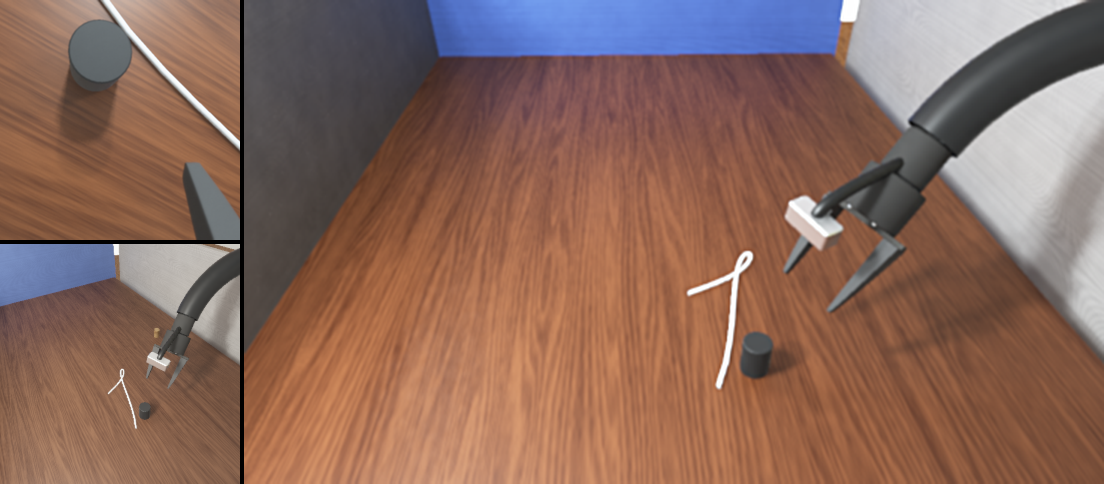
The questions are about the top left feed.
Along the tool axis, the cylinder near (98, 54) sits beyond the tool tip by 80 mm.
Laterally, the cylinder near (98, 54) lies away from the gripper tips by 4 mm to the right.
